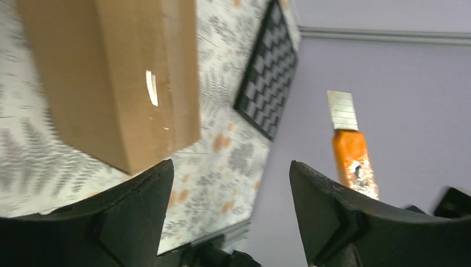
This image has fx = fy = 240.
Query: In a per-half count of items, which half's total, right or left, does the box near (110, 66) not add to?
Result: right
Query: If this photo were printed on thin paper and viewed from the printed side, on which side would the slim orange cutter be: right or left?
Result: right
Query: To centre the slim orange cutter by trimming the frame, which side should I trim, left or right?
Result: left
